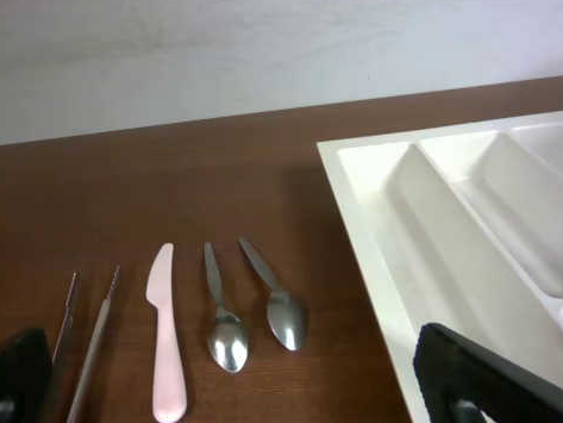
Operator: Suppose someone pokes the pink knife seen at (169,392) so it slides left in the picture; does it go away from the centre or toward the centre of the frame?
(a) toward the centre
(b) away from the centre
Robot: b
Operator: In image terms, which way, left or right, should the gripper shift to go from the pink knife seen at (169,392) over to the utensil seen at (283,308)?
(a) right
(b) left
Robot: a
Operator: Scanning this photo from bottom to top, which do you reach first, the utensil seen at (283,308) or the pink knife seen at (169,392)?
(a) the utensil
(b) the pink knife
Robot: b
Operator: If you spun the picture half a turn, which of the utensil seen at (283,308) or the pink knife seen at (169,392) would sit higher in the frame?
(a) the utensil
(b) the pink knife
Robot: b
